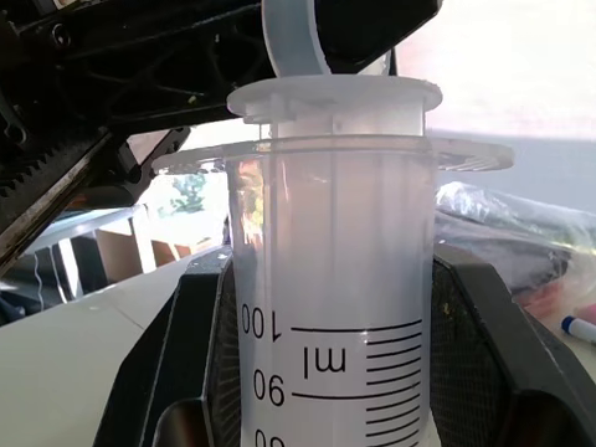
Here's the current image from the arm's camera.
The direct distance between the syringe at (329, 354) and the point at (392, 11) works out to 2.6 in.
From where the picture was taken, the point at (396, 334) is about 3.1 in away.
From the lens, the syringe at (329, 354) is about 3.0 in away.
